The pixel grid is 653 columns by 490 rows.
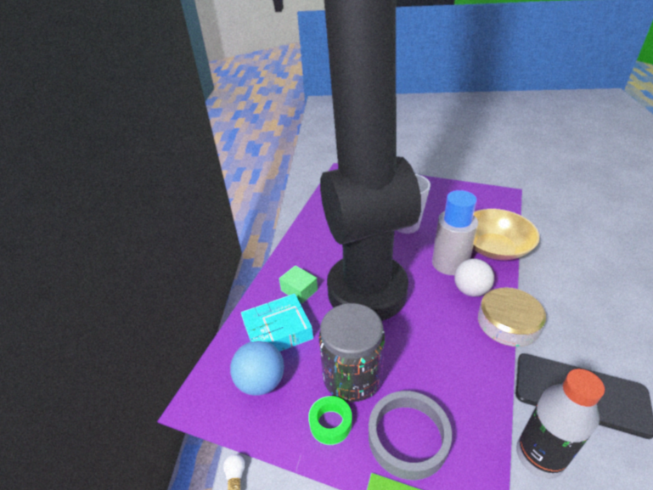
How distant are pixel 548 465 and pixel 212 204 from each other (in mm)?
1214

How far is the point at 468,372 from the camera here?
55.4 centimetres

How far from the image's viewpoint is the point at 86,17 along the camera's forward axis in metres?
0.77

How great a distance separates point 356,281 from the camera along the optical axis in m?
0.61

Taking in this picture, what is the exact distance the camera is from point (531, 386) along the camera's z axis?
528 millimetres

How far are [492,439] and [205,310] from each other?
1.04 m

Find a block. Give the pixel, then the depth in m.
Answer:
(298, 284), 0.655 m

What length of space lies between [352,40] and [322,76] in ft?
2.93

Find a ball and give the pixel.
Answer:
(474, 278)

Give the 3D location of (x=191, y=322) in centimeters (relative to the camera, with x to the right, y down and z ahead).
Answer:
(-39.4, 22.6, 124.4)

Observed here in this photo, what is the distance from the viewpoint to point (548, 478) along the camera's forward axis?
0.45 m

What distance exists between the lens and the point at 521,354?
564 millimetres

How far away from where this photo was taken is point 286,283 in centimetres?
65.8

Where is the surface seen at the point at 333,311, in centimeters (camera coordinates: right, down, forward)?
(0.8, 7.9, 50.8)

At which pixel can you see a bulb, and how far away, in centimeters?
[233, 473], 45.8 centimeters

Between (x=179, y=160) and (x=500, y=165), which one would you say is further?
(x=179, y=160)

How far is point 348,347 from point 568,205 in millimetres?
595

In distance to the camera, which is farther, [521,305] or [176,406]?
[521,305]

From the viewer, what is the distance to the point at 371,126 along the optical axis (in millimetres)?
466

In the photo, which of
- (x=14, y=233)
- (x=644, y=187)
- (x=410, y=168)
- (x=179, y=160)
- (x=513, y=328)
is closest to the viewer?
(x=410, y=168)
